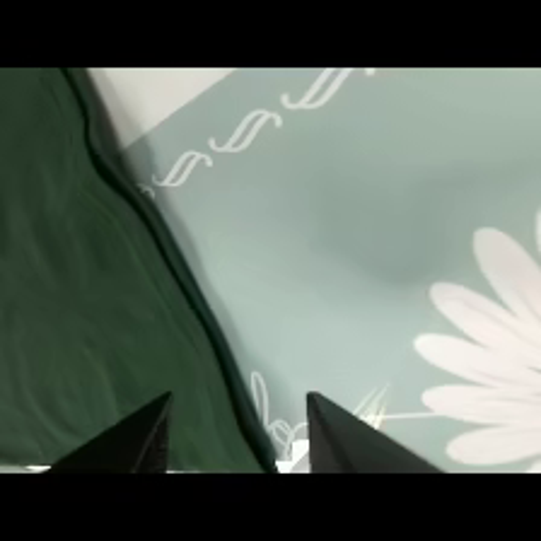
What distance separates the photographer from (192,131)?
0.709 ft

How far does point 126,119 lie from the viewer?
0.764 feet

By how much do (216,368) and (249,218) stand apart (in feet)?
0.27

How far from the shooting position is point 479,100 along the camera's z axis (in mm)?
155

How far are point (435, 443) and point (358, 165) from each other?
110 mm

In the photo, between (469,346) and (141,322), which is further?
(141,322)

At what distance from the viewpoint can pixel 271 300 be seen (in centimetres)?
23.0

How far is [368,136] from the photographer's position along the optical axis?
0.18m

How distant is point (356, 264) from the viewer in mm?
200

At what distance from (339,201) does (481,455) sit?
106mm

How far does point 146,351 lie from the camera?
288 millimetres

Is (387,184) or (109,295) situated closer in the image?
(387,184)

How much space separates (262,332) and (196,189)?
2.63 inches

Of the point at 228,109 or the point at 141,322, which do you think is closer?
the point at 228,109

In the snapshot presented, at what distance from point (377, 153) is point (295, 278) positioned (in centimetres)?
6.0

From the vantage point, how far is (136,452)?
0.470ft

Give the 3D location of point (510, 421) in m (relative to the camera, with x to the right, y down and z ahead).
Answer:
(0.095, 0.042, 0.191)

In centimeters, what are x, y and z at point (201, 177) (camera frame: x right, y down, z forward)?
(-1.3, -5.0, 22.3)

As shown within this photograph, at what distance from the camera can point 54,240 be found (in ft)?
0.96

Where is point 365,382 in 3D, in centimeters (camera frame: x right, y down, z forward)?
(5.2, 3.3, 22.0)

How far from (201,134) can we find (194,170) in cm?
1.5
